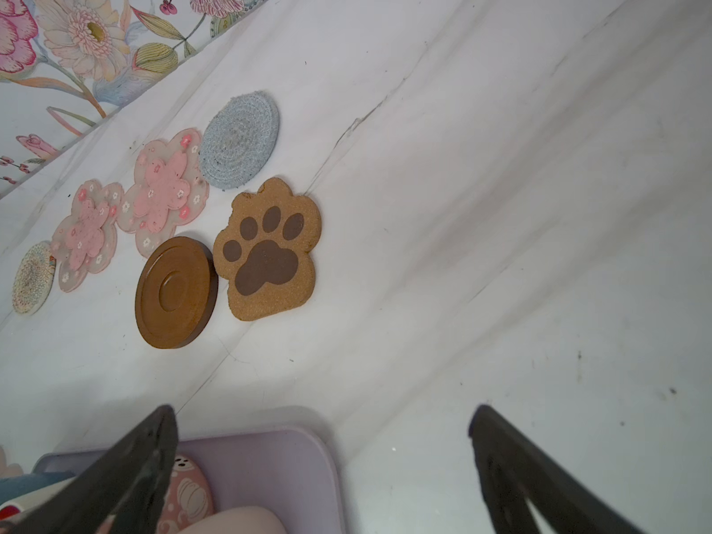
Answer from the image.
<question>How far does the paw-print coaster at (267, 240) lie from the point of view of this shot? (Unit: centimetres) A rough figure will do.</question>
<answer>Close to 28 centimetres.</answer>
<question>State whether the paw-print coaster at (267, 240) appears left or right of the gripper.</question>
<answer>Left, as far as I can tell.</answer>
